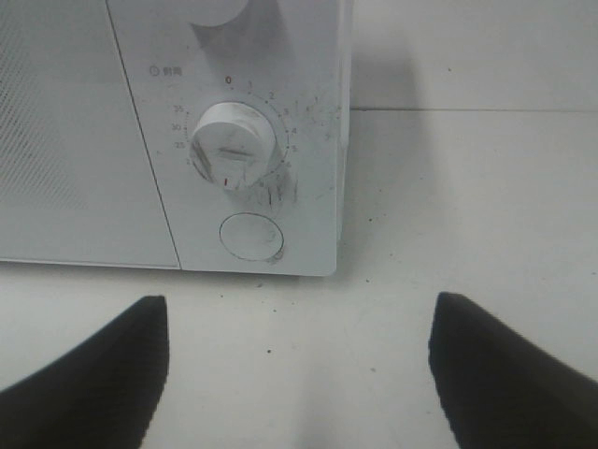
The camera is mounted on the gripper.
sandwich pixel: Can't see any sandwich
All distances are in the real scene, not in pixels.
distance the spot at pixel (x=245, y=330) to the spot at pixel (x=319, y=52): 16 centimeters
